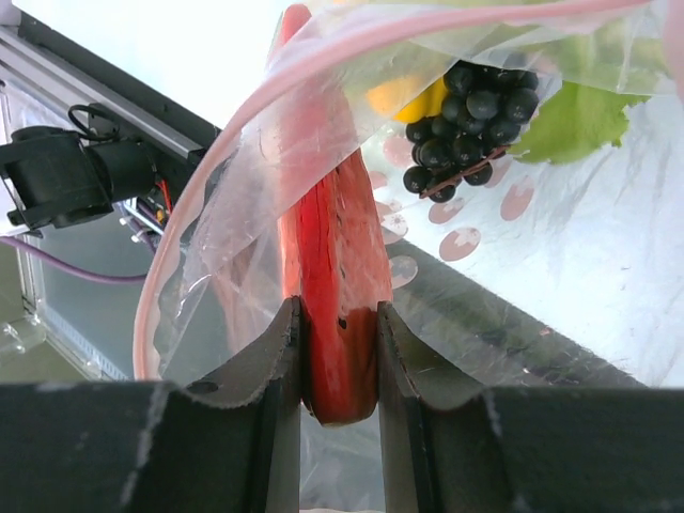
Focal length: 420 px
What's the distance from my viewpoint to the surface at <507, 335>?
About 34 centimeters.
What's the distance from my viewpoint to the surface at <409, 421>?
About 6 centimeters.
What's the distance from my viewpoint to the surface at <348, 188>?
About 16 centimeters.
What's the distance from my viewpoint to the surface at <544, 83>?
About 26 centimeters.
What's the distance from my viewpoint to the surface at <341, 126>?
About 16 centimeters.
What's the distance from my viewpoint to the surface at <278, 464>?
About 7 centimeters.
